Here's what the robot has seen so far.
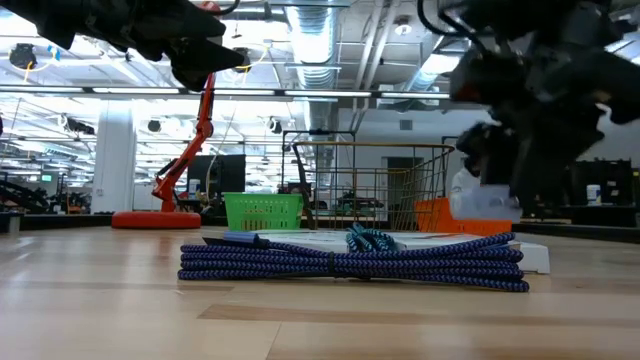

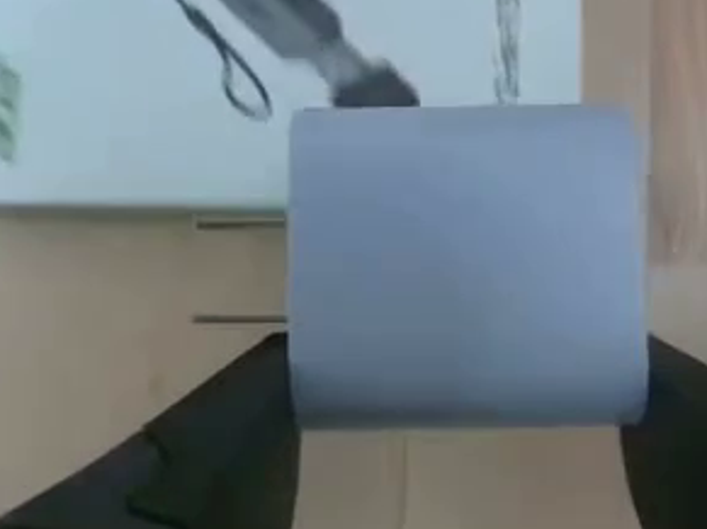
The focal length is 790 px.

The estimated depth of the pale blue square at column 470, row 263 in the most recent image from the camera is 3.7 inches.
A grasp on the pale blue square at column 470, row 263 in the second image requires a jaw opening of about 1.6 inches.
